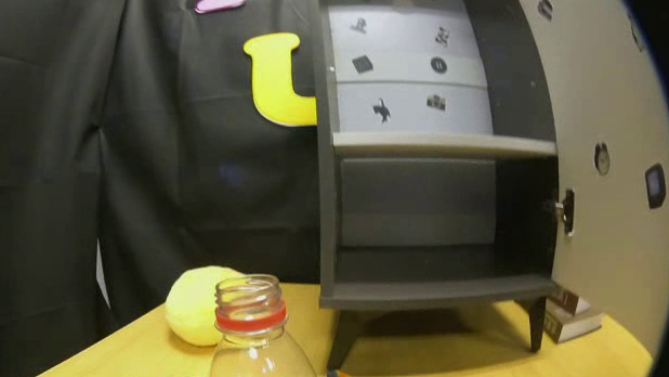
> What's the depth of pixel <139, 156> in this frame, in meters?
1.008
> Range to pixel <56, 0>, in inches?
31.4
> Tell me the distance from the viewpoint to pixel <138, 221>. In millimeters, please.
996
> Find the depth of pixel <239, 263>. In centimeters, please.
95.4
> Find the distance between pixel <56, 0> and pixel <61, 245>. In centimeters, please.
108.7
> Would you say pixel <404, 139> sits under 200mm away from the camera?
No
